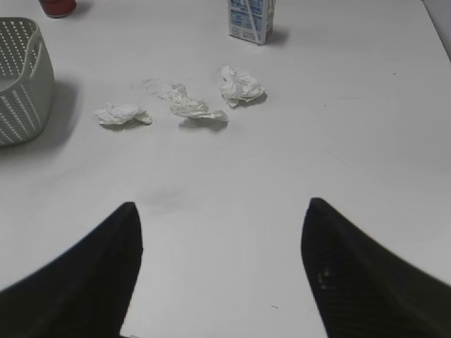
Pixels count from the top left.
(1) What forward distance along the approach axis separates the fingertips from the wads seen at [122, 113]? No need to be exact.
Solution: 333 millimetres.
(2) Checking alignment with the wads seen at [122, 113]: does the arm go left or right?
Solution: Left.
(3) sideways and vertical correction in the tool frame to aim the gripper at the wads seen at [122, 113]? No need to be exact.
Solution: 124 millimetres left and 62 millimetres down.
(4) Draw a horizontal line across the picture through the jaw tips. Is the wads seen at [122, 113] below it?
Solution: No.
